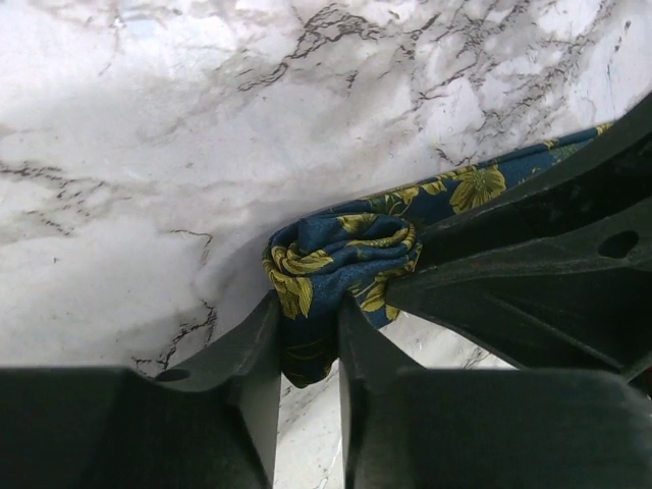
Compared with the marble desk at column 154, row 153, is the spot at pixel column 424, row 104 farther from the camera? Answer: Yes
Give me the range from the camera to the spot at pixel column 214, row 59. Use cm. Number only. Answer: 12.8
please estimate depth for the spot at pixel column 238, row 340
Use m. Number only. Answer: 0.096
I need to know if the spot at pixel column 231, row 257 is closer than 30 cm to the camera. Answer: Yes
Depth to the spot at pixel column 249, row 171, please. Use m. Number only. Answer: 0.142
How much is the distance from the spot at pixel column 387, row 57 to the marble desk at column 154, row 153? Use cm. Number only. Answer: 10.4
